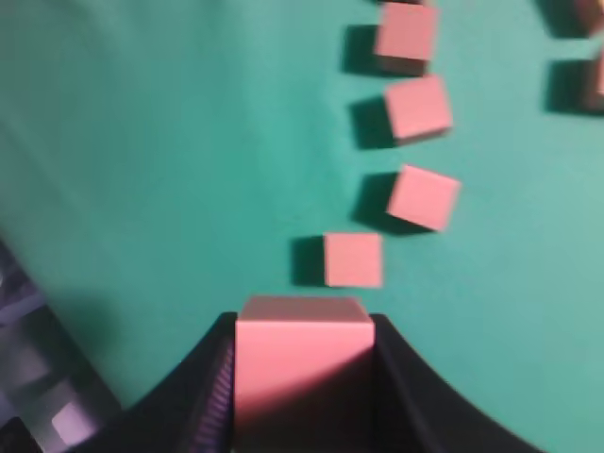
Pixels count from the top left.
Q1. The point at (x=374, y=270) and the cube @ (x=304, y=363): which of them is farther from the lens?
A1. point at (x=374, y=270)

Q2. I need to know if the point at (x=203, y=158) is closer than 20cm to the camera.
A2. no

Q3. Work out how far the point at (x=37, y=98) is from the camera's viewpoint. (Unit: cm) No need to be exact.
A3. 34

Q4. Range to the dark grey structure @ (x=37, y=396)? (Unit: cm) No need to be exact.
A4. 33

